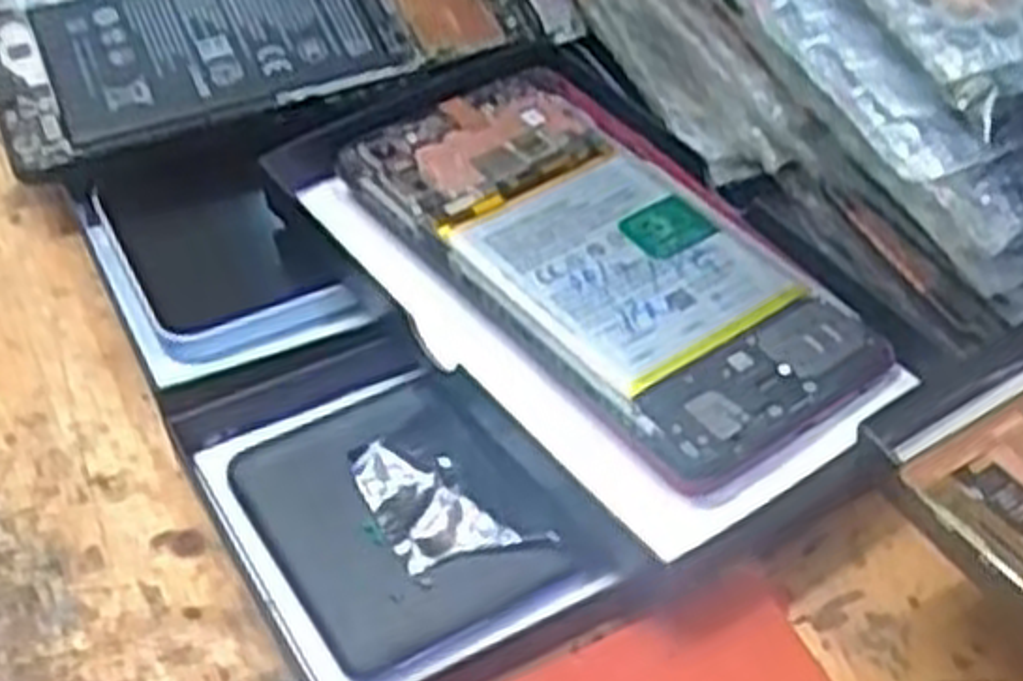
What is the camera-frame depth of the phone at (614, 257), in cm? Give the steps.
Edge pixels: (436, 104), (802, 432)
True span parallel to the image plane ≈ 13.3 cm
Apparent span = sqrt((802 - 436)^2 + (432 - 104)^2) = 491 px
Focal length ≈ 1370 px
Depth = focal length * true span / apparent span = 1370 * 13.3 / 491 = 37.1 cm
